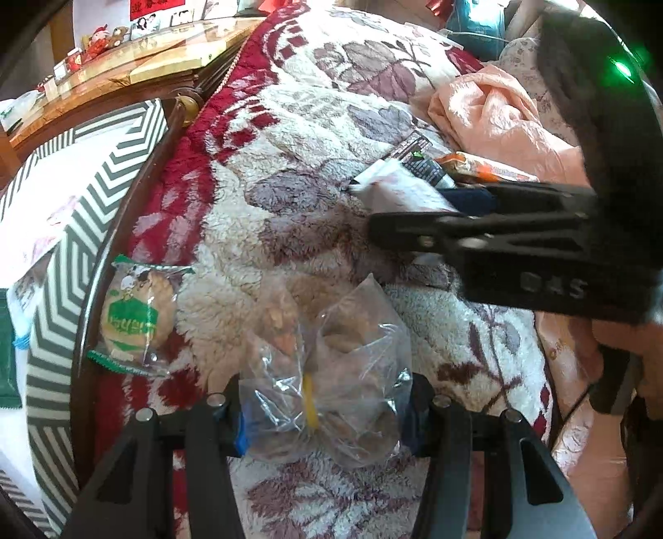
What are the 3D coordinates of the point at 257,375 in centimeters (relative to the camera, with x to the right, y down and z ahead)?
(-2.2, 2.8, 7.5)

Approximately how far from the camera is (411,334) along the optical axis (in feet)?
0.47

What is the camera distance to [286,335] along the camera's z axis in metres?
0.08

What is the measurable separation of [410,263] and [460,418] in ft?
0.35

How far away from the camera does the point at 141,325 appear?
9.9 centimetres

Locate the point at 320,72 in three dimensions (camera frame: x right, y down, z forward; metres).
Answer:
(-0.012, -0.328, 0.291)

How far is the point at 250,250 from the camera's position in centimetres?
13.8

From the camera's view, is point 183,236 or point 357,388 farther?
point 183,236

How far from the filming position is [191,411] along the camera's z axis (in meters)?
0.07

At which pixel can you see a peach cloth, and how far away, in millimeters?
[497,112], 238 millimeters

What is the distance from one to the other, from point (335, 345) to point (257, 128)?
0.21m

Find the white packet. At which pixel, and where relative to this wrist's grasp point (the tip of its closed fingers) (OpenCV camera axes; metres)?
(398, 191), offset (0.037, -0.084, -0.006)

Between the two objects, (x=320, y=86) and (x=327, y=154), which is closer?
(x=327, y=154)

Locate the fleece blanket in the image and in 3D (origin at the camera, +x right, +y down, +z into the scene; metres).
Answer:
[298,125], at (-0.028, -0.154, 0.208)

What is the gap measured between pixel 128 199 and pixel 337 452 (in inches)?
8.09

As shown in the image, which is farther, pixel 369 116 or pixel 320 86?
pixel 320 86

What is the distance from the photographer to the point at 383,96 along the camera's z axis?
320 mm

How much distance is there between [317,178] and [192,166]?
0.11 m

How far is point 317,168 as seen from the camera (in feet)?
0.60

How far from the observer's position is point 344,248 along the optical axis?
14.4cm

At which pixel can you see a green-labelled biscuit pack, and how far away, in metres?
(133,319), 0.099 metres

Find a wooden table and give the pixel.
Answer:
(137, 71)
